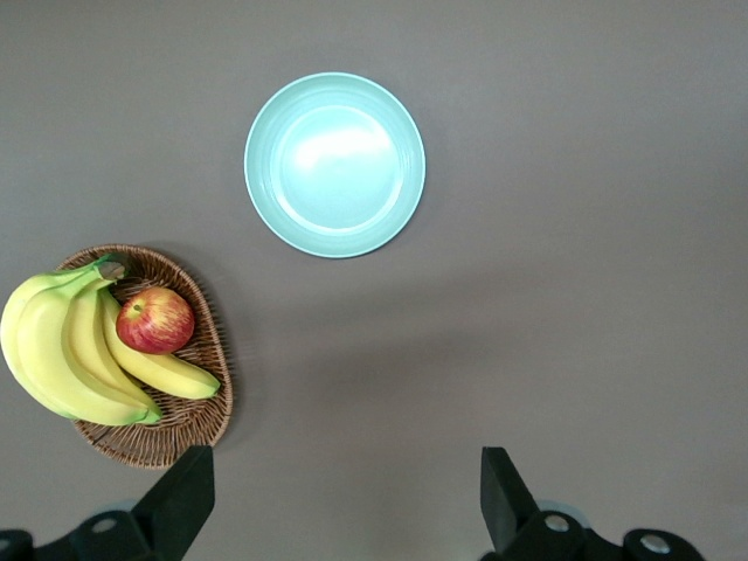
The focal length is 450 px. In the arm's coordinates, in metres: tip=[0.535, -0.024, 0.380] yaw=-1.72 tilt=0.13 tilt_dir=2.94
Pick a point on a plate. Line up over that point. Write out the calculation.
Plate: pixel (336, 158)
Where the gripper would land: (370, 269)
Error right in the image: about -0.036 m
Error up in the image: about 0.128 m
Image right, in the arm's axes = (cos(yaw), sin(yaw)) = (cos(-1.72), sin(-1.72)) = (-0.149, -0.989)
Image up, in the arm's axes = (-sin(yaw), cos(yaw)) = (0.989, -0.149)
Move = error right * image right + error up * image up = -0.036 * (-0.149, -0.989) + 0.128 * (0.989, -0.149) = (0.132, 0.017) m
Goal = tip + move = (0.535, -0.024) + (0.132, 0.017) = (0.667, -0.007) m
Length of the move = sqrt(0.132^2 + 0.017^2) = 0.133 m
Lined up already (within 0.02 m)? 0.133 >= 0.02, so no
